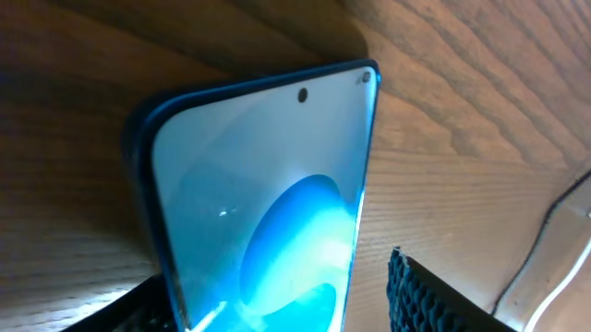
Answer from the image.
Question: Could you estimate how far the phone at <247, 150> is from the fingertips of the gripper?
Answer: 47 mm

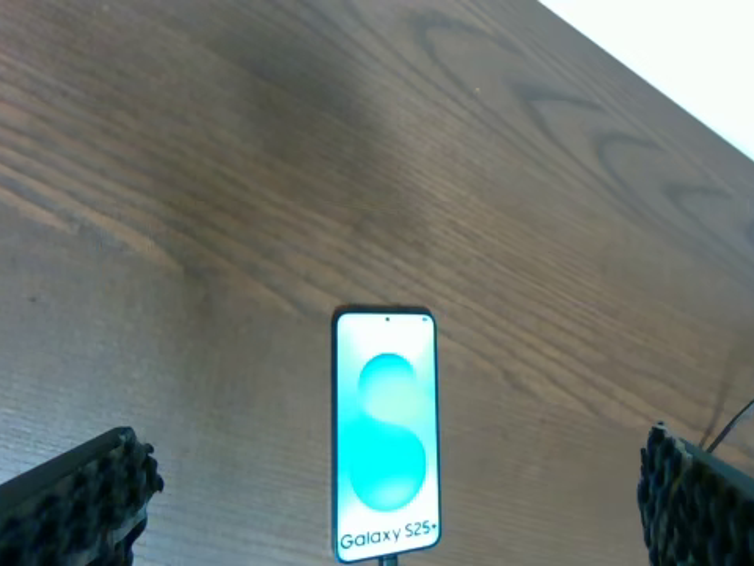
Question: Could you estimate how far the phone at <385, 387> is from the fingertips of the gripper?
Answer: 248 mm

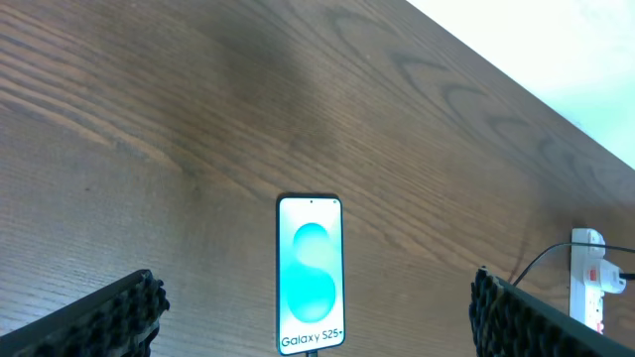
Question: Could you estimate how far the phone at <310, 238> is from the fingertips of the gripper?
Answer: 248 mm

